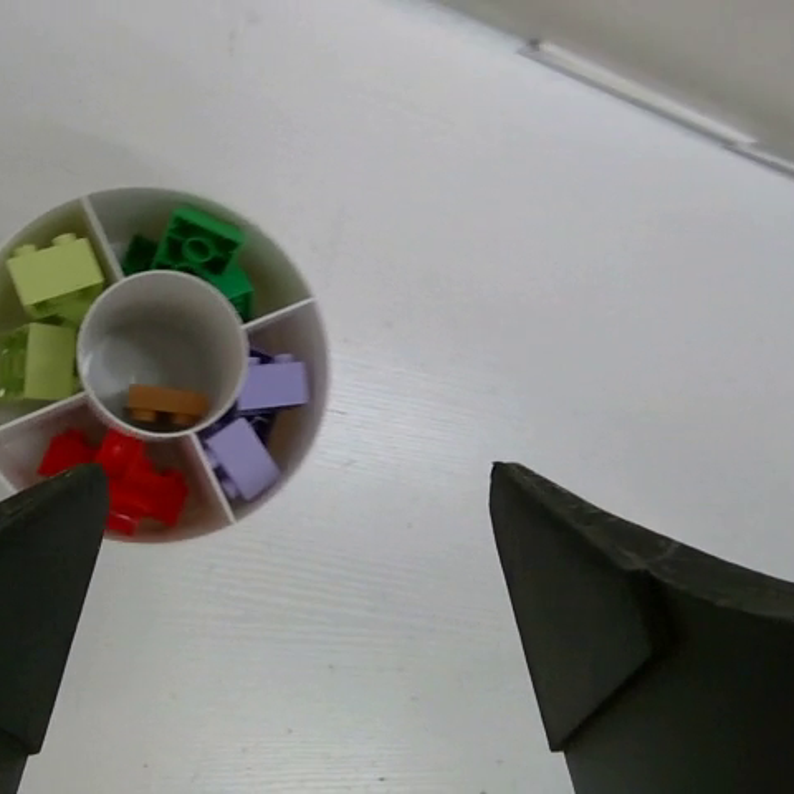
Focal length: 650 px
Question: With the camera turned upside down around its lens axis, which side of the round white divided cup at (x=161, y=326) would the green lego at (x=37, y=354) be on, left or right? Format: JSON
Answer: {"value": "right"}

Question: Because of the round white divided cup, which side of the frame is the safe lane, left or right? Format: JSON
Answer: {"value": "right"}

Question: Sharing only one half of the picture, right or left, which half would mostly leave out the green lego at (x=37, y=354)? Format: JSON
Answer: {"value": "right"}

